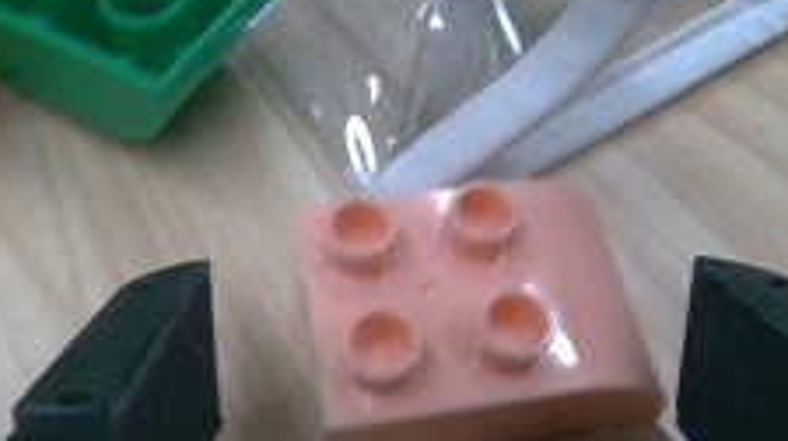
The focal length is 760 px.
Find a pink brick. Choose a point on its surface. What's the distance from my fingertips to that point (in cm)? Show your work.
Where the fingertips would meet: at (444, 300), depth ≈ 11.2 cm
Pink brick: at (481, 351), depth ≈ 9.2 cm
Forward = object depth − fingertip depth = 9.2 − 11.2 = -2.0 cm
Right of the fingertips ≈ 0.3 cm
Down from the fingertips ≈ 0.5 cm
Distance = √(forward² + right² + down²) = √((-2.0)² + 0.3² + 0.5²) = 2.1 cm
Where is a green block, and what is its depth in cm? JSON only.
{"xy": [99, 1], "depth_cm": 12.2}
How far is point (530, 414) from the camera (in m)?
0.097
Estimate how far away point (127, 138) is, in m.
0.127
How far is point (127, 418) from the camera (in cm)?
6.3
